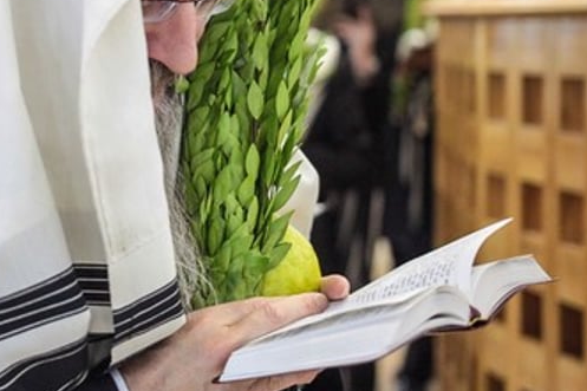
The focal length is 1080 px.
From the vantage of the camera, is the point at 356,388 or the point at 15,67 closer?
the point at 15,67

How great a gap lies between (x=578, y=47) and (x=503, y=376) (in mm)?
957

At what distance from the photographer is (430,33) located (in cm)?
488

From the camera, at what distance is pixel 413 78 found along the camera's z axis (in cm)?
462

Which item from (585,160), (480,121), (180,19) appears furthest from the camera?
(480,121)

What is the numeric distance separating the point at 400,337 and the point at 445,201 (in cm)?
298

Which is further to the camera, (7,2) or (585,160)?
(585,160)

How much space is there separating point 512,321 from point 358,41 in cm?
152

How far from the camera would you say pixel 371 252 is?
4.42 m

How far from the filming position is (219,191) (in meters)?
1.14

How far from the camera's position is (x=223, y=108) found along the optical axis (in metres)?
1.16

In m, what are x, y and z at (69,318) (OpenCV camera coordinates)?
(-0.20, 0.11, 0.95)

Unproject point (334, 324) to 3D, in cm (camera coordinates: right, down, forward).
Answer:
(3, 11, 95)

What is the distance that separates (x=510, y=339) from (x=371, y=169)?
3.79 feet

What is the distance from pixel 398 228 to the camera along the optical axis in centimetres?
454

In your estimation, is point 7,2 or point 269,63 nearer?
point 7,2

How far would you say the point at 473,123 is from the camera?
3.31 m

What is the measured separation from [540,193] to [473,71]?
1.76 ft

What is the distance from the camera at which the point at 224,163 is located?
114 cm

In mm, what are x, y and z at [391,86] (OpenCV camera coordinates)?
(386, -437, 4404)

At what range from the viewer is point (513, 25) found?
2.98 m

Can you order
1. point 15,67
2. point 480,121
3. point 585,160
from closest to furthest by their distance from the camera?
point 15,67 < point 585,160 < point 480,121

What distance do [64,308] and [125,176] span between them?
0.43ft
